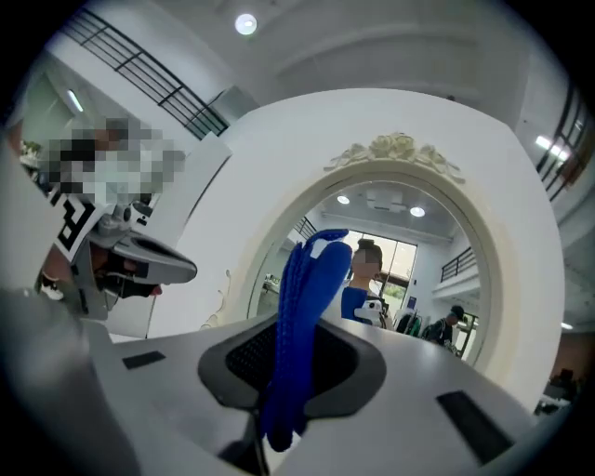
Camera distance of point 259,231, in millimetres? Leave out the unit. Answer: 337
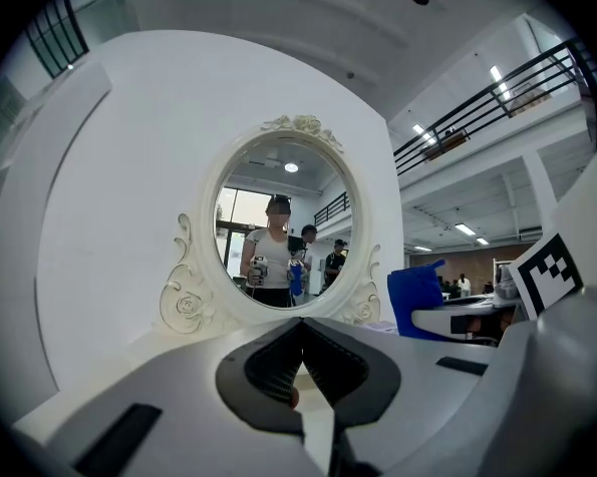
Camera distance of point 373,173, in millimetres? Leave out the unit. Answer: 577
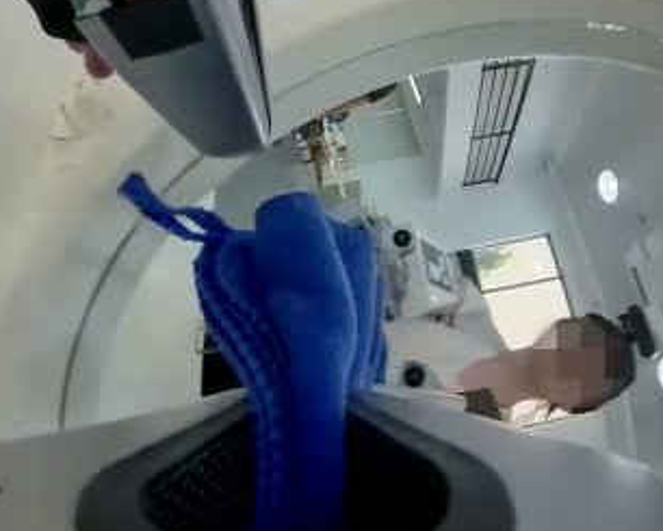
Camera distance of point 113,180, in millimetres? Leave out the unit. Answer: 175
